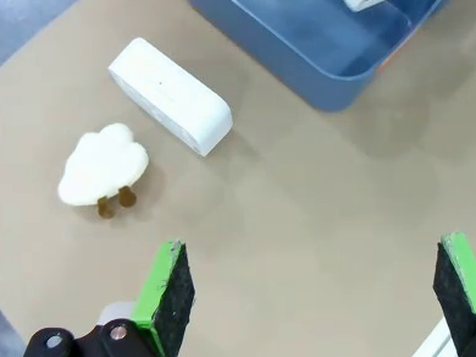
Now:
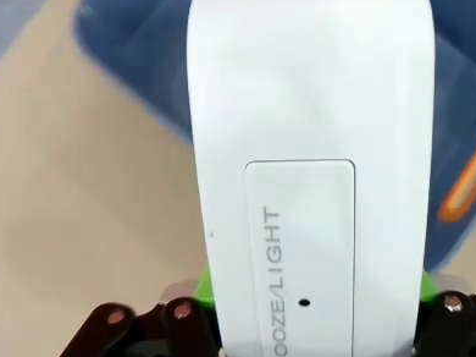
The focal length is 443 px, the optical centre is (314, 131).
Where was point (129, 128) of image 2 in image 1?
[182, 29]
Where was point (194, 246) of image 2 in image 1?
hidden
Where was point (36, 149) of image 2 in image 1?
[114, 35]
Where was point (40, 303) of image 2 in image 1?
[89, 131]
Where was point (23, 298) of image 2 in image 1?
[76, 128]
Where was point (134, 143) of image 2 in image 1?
[184, 37]
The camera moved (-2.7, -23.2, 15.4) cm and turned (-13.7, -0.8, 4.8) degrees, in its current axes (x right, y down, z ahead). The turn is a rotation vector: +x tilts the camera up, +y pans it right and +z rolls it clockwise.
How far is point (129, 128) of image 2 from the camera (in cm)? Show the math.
Match in image 1: (182, 29)
Lens distortion: too large to triangulate
Depth by eye ≈ 33.0 cm
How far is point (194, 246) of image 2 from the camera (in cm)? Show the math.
Match in image 1: hidden, so can't triangulate
Depth by eye ≈ 32.1 cm
